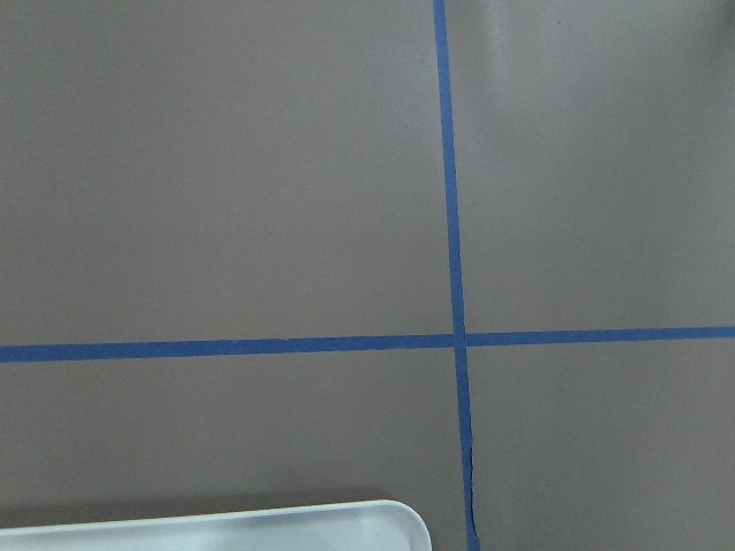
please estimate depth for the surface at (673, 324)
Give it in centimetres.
~46.8 centimetres.

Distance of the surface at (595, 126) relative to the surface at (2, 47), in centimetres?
~46.1 centimetres.

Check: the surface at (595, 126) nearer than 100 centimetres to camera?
Yes.

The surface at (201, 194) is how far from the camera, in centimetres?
~36.9 centimetres.

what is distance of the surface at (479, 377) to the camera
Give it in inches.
~16.1 inches.

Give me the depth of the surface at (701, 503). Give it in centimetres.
~44.7 centimetres.

